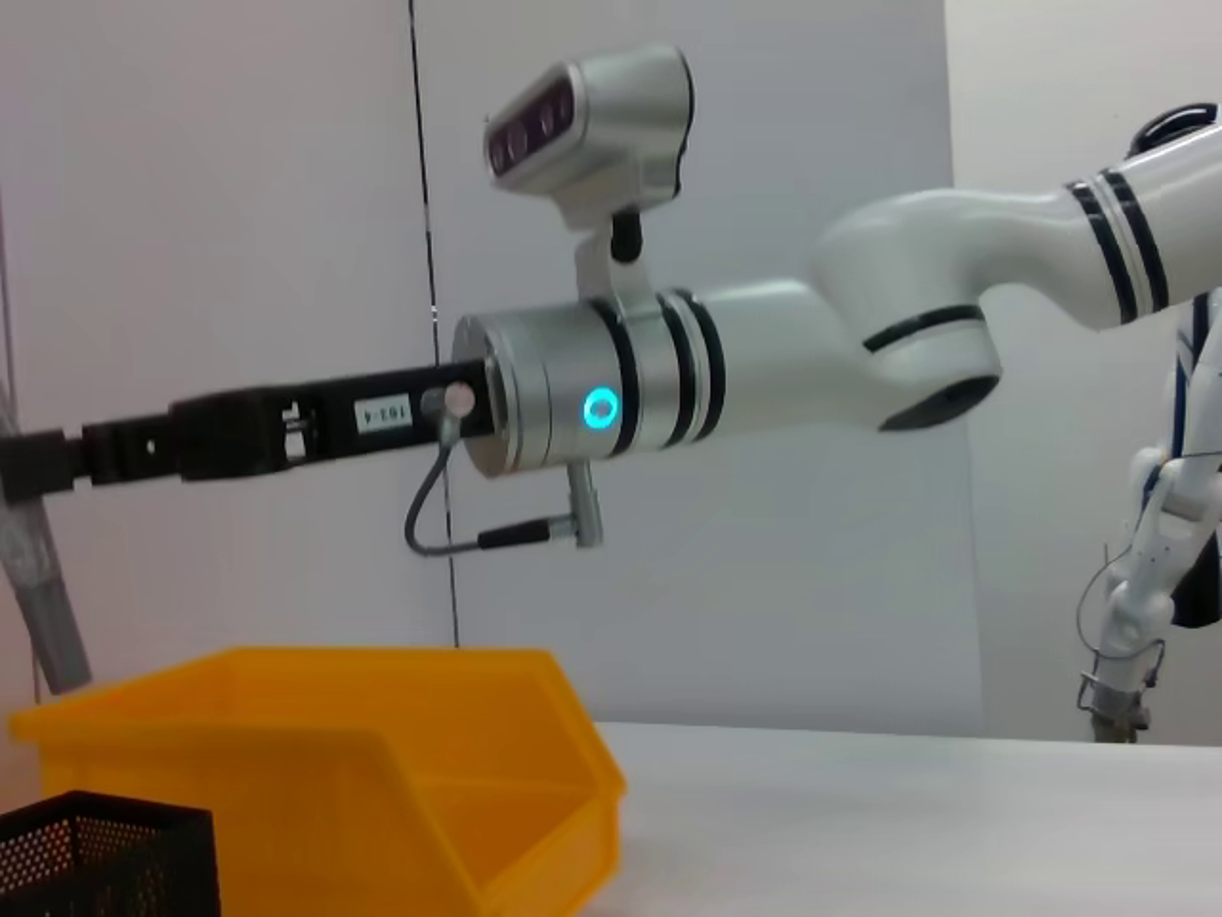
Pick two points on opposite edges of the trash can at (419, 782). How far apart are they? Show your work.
Real size ≈ 24.1 cm
Opposite edges: (42, 782), (625, 782)
Apparent size = 625 - 42 = 583 px
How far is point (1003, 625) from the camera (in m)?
2.257
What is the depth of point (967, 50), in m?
2.267
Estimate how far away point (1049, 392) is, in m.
2.208
